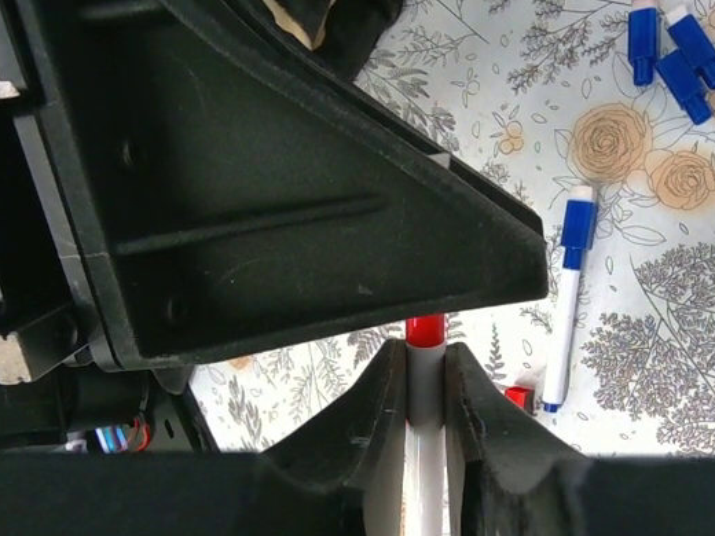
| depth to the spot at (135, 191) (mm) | 114 |
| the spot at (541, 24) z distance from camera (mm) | 305 |
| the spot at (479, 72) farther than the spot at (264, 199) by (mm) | 210 |
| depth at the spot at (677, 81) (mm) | 250 |
